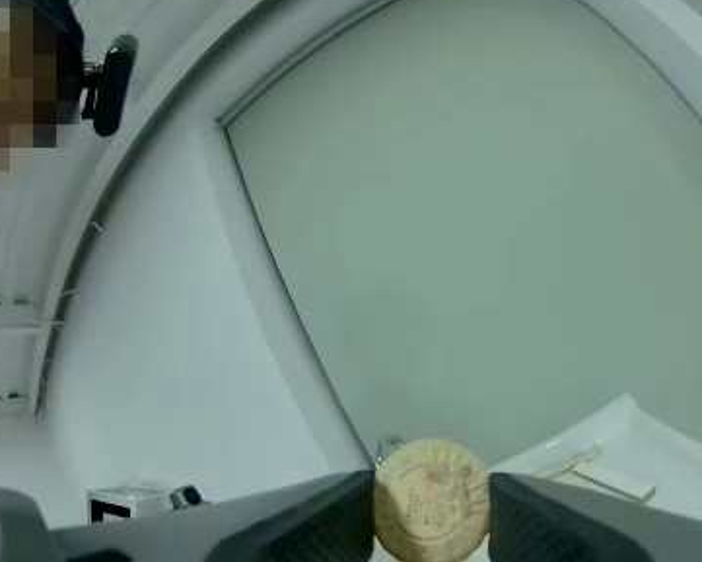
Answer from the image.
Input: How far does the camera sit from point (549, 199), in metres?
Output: About 0.70 metres.
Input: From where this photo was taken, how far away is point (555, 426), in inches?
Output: Approximately 23 inches.
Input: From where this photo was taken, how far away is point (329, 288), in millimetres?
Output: About 979 millimetres from the camera.
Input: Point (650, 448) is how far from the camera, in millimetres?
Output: Roughly 292 millimetres from the viewpoint.
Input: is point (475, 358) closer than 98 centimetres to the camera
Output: Yes
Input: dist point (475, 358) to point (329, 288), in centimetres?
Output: Best guess: 51 centimetres.
